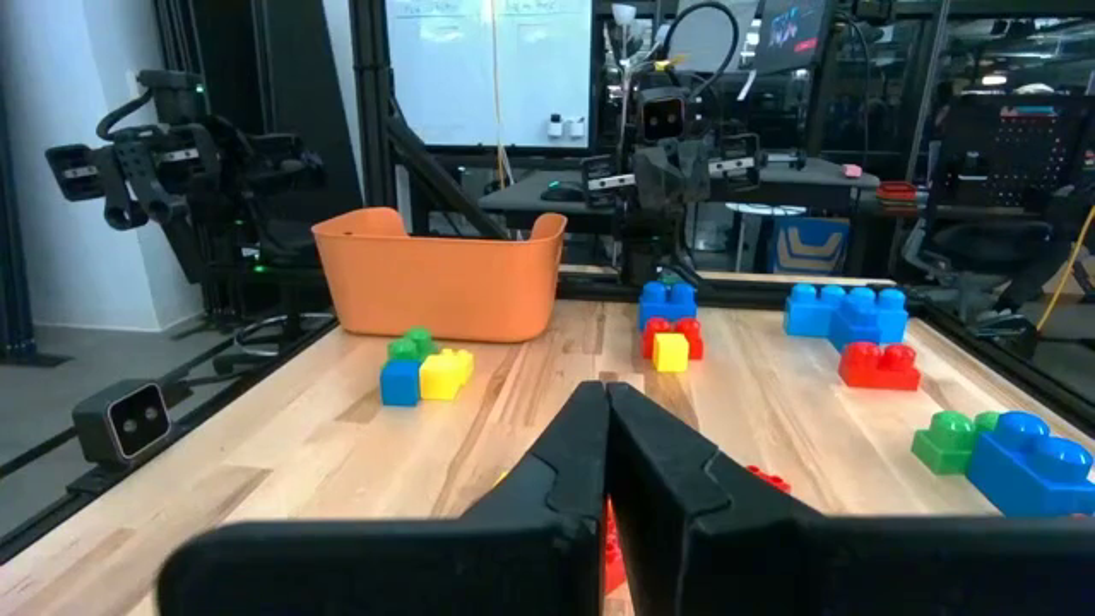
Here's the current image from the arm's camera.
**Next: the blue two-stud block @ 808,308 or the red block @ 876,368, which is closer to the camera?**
That's the red block.

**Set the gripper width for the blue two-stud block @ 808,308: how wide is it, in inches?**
Roughly 2.0 in.

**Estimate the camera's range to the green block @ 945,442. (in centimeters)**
About 40.2 cm from the camera.

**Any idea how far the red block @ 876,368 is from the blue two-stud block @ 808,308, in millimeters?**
Approximately 137 mm.

